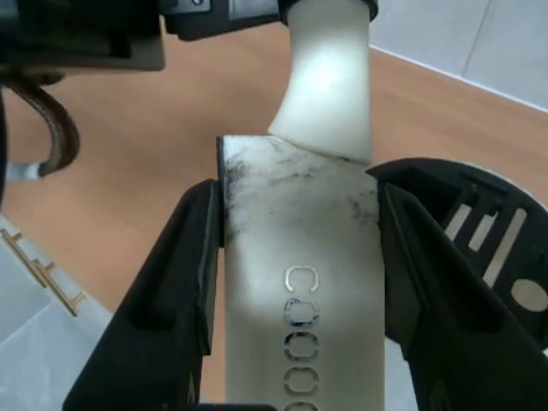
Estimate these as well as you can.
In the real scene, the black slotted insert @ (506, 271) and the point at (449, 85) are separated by 53 cm, point to point.
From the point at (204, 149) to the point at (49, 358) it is 102 cm.
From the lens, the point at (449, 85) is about 71 cm away.
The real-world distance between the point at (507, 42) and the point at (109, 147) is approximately 58 cm.
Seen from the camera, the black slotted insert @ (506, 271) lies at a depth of 25 cm.
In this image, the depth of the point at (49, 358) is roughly 129 cm.
